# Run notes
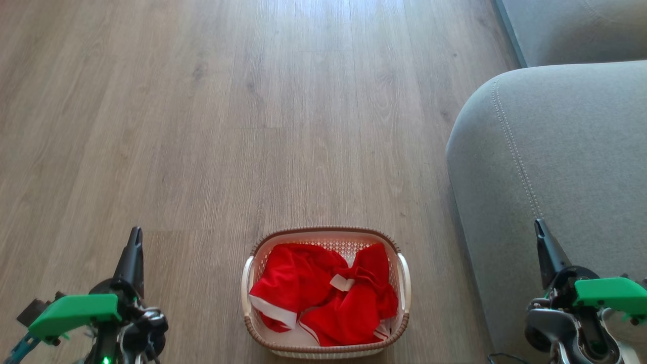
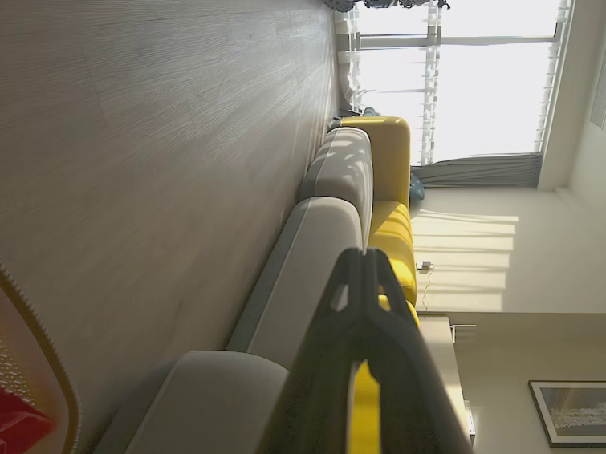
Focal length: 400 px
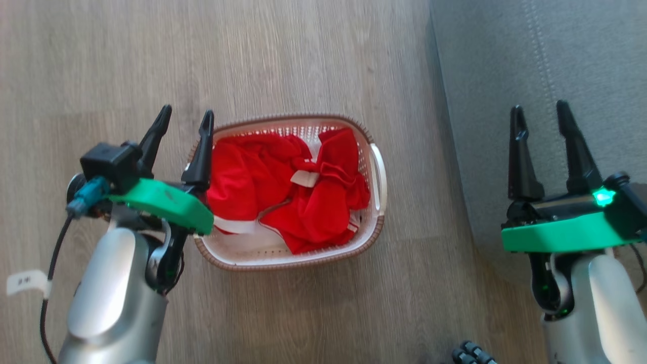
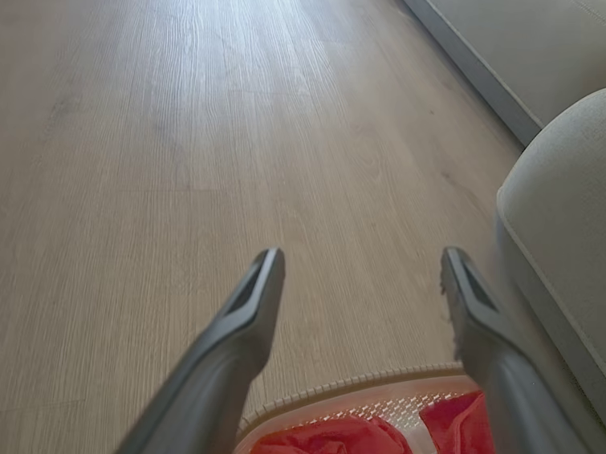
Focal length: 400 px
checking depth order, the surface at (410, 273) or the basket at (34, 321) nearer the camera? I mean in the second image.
The basket at (34, 321).

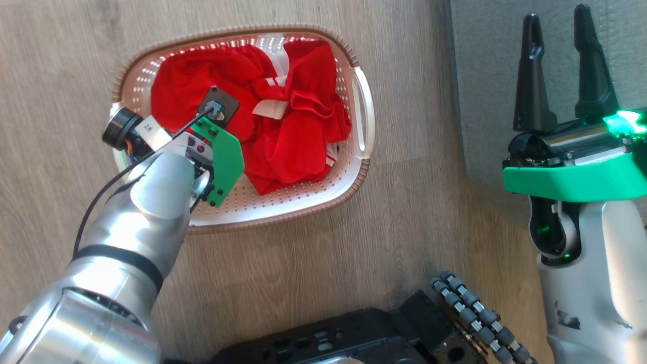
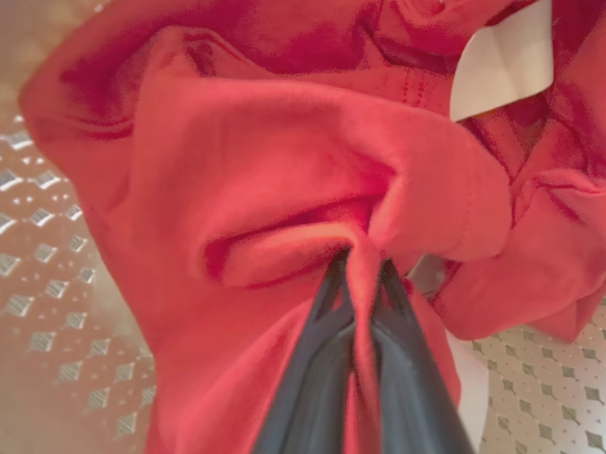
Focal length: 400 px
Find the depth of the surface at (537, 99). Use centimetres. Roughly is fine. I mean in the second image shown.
Approx. 352 cm.

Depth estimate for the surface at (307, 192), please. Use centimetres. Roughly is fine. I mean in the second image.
Approx. 197 cm.

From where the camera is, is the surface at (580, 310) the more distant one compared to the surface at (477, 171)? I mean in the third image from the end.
No.

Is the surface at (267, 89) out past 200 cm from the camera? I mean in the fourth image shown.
No.

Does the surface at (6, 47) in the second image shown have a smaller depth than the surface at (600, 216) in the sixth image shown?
No.

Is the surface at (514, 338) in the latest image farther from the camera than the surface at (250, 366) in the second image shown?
No.

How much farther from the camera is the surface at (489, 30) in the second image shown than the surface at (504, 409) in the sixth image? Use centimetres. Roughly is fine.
316 cm.

